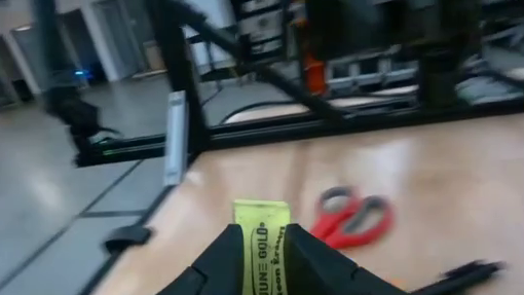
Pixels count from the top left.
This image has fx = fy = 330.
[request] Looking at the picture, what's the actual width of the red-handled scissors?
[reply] The red-handled scissors: about 6.2 cm.
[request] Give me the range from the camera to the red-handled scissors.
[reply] Looks like 29.9 cm.
